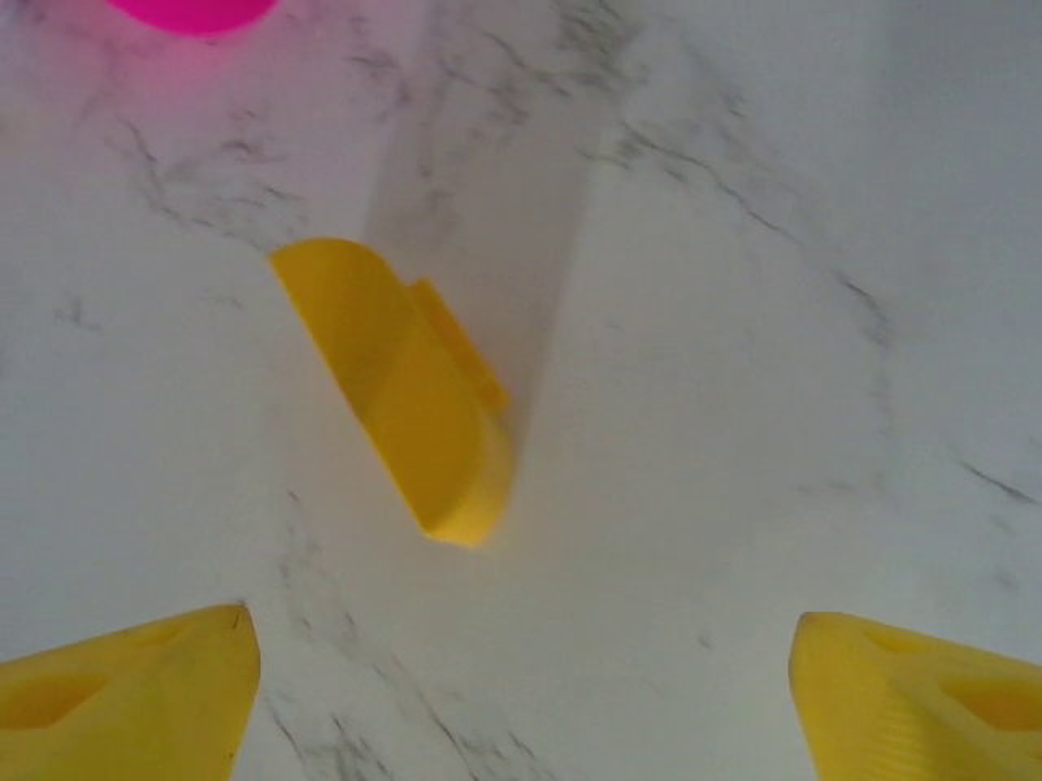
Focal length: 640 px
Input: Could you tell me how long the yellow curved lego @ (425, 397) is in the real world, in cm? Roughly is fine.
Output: 6 centimeters
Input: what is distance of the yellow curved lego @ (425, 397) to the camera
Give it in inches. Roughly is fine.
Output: 4 inches
